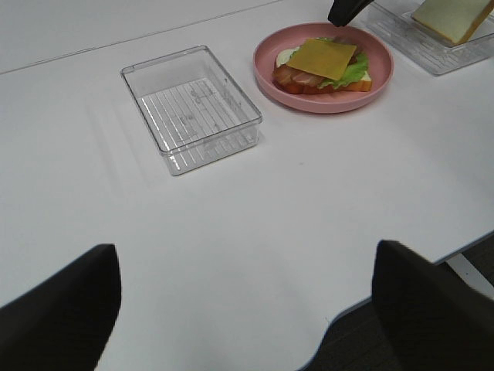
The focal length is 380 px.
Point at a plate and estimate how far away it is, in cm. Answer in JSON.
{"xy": [335, 102], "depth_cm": 51.8}
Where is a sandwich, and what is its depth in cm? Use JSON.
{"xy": [323, 66], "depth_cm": 54.6}
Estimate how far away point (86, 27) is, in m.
0.72
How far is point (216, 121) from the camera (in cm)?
53.5
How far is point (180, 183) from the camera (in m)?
0.46
